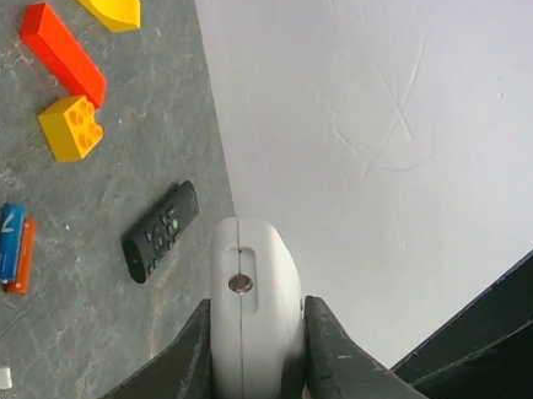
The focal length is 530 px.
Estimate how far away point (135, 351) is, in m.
0.430
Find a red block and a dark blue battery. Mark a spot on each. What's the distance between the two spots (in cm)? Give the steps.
Red block: at (46, 34), depth ≈ 32.0 cm
Dark blue battery: at (6, 262), depth ≈ 27.9 cm
Offset across the image ≈ 13.6 cm
Depth offset = 32.0 − 27.9 = 4.1 cm
Total distance = √(offset across the image² + depth offset²) = √(13.6² + 4.1²) = 14.2 cm
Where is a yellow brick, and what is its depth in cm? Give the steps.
Position in the image: (71, 129)
Edge pixels: (60, 99), (84, 156)
Span in the image = √((84 − 60)² + (156 − 99)²) = 62 px
Real span ≈ 3.8 cm
Distance = focal length × real span ÷ span in the image = 530 × 3.8 ÷ 62 = 32.5 cm
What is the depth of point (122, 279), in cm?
41.8
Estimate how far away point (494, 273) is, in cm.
77.2
